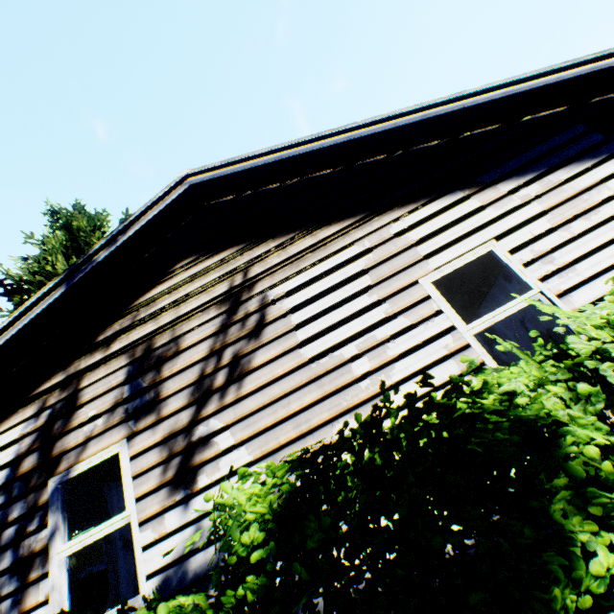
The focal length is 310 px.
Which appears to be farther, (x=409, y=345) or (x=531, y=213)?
(x=531, y=213)

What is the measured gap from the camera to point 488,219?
385 centimetres

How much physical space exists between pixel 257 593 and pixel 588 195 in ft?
16.4

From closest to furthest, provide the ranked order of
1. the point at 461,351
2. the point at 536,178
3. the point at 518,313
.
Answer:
the point at 461,351, the point at 536,178, the point at 518,313

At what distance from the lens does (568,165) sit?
12.9 feet

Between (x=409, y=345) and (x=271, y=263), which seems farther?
(x=271, y=263)

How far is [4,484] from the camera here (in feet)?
12.4

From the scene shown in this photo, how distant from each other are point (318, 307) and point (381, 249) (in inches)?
44.5

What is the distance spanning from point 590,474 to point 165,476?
12.0ft

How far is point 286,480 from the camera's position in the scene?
155 centimetres

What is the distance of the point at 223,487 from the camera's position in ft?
5.19

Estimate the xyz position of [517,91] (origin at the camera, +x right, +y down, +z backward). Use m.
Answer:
(2.72, -2.78, -3.96)

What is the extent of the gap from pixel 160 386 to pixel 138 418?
44 centimetres

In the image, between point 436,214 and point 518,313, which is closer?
point 436,214

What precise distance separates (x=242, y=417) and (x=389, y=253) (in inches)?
106

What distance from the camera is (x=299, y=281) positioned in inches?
161

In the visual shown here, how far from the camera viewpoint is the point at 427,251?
384cm

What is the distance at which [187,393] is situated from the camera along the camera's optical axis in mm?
3748

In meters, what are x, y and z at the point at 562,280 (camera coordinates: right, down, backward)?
(2.77, -0.29, -3.32)

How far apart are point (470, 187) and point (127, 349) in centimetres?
517

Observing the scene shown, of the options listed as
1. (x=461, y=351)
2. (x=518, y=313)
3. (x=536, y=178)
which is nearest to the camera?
(x=461, y=351)

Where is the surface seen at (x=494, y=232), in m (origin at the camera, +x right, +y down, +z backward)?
(2.29, -0.91, -3.75)

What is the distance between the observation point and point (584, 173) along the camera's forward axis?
382 centimetres
